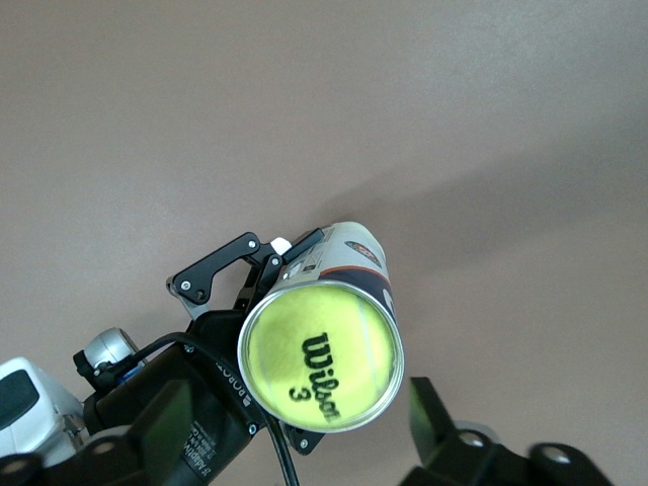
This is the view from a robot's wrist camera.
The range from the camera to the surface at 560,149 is 33.7 centimeters.
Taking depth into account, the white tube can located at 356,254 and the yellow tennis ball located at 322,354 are 6.2 centimeters apart.
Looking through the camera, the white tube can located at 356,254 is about 20.8 centimeters away.
